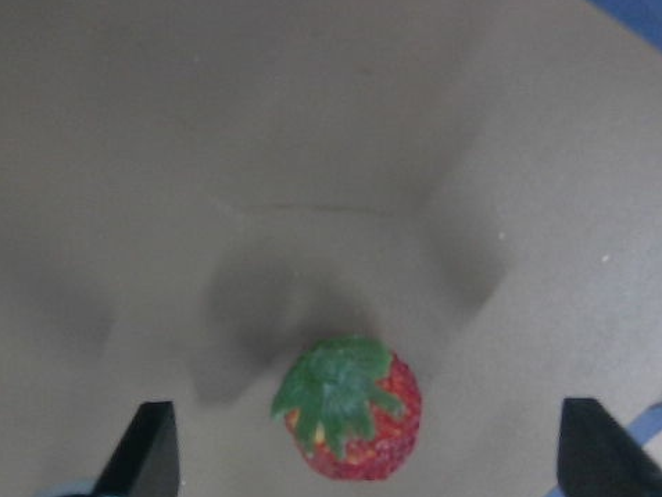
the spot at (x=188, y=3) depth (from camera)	110 mm
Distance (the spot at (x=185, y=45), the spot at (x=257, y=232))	40 mm
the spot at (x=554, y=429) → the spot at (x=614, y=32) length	104 mm
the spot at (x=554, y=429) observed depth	173 mm
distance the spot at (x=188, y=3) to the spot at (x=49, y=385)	96 mm
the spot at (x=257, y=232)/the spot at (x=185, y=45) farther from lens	the spot at (x=257, y=232)
